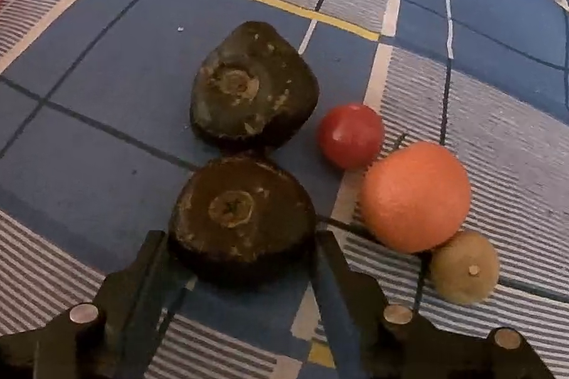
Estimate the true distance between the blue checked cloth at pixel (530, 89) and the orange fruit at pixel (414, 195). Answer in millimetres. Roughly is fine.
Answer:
approx 143 mm
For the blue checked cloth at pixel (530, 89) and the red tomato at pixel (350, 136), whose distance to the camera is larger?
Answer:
Farther: the blue checked cloth
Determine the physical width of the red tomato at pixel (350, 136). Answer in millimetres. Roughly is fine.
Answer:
That'd be about 25 mm.
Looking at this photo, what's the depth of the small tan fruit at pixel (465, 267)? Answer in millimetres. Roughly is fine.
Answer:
Roughly 104 mm from the viewpoint.
